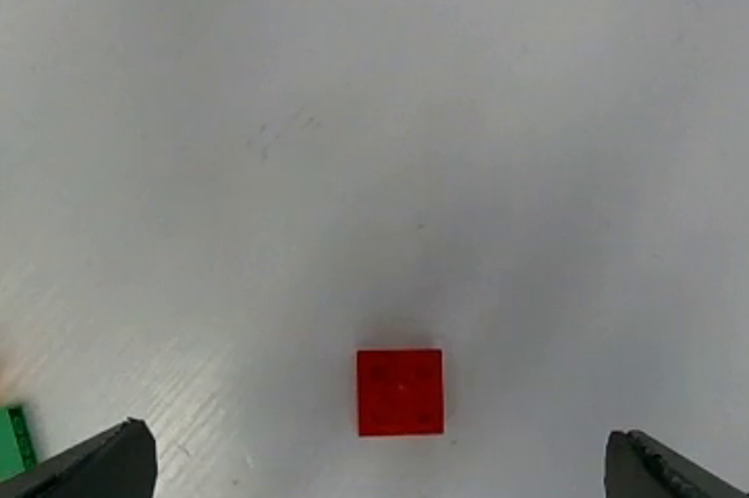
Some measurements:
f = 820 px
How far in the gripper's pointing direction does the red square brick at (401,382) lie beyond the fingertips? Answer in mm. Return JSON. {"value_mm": 97}
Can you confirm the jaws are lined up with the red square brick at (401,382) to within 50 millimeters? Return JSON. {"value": false}
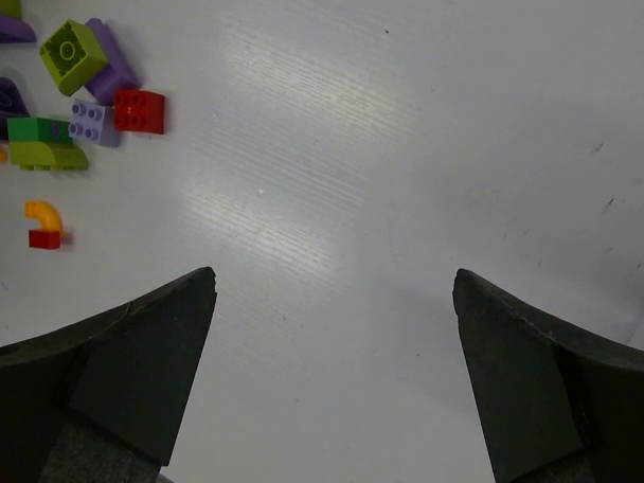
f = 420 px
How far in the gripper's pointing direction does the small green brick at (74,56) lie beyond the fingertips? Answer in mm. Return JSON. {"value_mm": 207}
